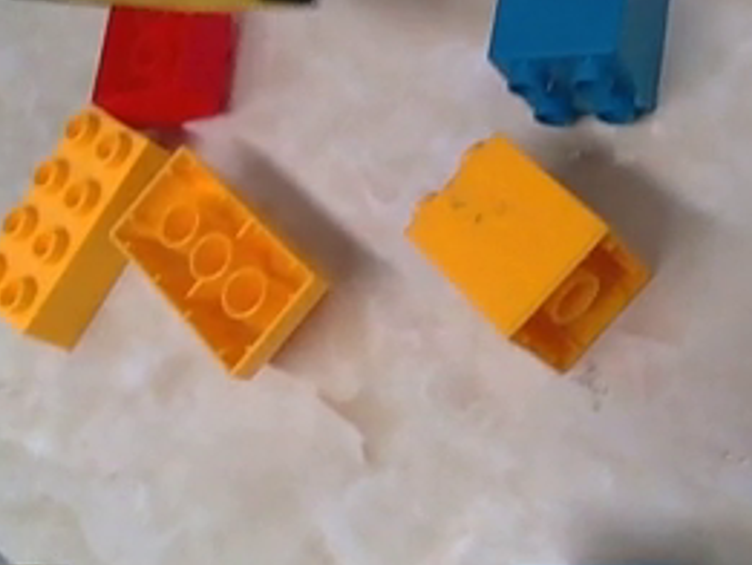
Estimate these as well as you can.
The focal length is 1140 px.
Can you confirm whether the yellow brick at 505,229 is narrower than 70 millimetres?
[A] No [B] Yes
[B]
To place the yellow brick at 505,229 at the horizontal centre of the image, should we move it left or right?
[A] left [B] right
[A]
